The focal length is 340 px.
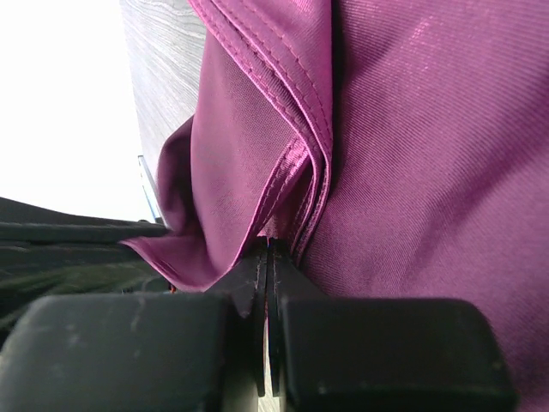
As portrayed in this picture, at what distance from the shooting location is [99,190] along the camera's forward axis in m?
0.72

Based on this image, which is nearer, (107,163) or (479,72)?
(479,72)

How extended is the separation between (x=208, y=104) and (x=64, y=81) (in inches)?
22.86

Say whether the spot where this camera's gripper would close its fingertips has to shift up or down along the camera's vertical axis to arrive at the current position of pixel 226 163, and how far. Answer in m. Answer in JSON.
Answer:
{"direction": "up", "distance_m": 0.035}

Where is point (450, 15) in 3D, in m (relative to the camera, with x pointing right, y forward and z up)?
(0.034, 0.065, 0.037)

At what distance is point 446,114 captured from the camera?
7.0 cm

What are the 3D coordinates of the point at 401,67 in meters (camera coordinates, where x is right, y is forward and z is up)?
(0.029, 0.078, 0.032)

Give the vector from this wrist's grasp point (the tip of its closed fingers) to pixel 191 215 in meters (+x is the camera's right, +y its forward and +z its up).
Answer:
(-0.040, 0.023, 0.013)

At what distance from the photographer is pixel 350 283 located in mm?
113

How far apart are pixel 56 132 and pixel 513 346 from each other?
2.402ft

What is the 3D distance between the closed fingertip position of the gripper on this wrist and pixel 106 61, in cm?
59.8

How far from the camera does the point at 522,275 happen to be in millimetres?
62

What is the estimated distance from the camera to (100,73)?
0.60 metres

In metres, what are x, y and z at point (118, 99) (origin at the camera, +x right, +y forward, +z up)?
(-0.298, 0.634, 0.202)

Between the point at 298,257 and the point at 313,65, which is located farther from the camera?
the point at 298,257

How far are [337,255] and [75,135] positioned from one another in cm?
67.6

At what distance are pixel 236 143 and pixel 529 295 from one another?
0.329ft

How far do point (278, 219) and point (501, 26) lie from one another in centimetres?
8.9

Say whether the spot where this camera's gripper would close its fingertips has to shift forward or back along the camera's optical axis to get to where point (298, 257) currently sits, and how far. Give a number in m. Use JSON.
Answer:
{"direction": "back", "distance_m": 0.021}

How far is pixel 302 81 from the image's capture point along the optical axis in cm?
9.2

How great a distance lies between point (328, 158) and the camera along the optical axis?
99 mm

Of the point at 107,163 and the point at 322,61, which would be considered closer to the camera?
the point at 322,61

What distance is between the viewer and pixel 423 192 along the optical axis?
80 millimetres

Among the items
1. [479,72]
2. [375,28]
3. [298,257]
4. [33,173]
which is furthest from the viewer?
[33,173]

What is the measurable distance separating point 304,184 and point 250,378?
6.4 centimetres

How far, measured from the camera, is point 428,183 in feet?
0.26

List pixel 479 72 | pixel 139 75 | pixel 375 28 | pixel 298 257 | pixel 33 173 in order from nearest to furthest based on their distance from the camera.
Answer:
pixel 479 72 < pixel 375 28 < pixel 298 257 < pixel 139 75 < pixel 33 173
